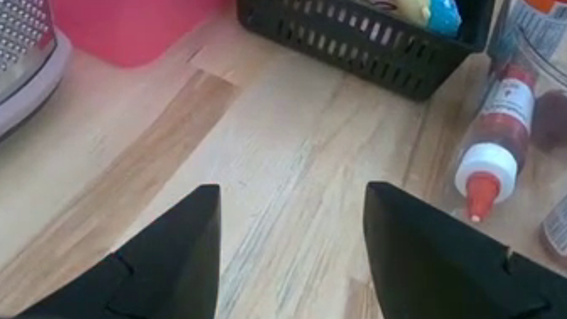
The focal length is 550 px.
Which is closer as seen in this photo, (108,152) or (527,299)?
(527,299)

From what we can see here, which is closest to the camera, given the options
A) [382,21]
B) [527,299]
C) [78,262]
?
[527,299]

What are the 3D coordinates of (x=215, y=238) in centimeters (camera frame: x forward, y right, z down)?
(9.1, -1.1, 1.3)

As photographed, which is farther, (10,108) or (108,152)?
(108,152)

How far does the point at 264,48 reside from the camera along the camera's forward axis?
13.68 inches

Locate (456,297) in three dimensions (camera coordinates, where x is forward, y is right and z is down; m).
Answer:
(0.074, 0.022, 0.018)

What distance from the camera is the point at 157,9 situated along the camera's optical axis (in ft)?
0.919

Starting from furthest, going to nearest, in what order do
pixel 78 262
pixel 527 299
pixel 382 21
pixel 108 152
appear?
pixel 382 21
pixel 108 152
pixel 78 262
pixel 527 299

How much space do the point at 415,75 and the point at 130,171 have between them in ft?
0.557

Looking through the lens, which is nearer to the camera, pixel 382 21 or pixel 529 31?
pixel 382 21

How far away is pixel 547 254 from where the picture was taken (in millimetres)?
278

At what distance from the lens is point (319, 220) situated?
261 millimetres

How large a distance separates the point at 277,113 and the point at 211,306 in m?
0.219

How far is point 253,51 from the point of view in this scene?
34.2cm

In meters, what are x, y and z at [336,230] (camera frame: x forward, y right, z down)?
(0.259, 0.024, 0.032)

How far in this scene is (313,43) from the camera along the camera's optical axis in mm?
333

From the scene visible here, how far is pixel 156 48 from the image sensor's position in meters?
0.306

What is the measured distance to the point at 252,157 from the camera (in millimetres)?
278

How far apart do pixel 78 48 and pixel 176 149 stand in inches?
3.67

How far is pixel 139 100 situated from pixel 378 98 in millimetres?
144

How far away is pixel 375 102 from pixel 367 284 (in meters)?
0.128

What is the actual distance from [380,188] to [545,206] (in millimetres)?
235

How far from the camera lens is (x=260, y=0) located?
323 millimetres
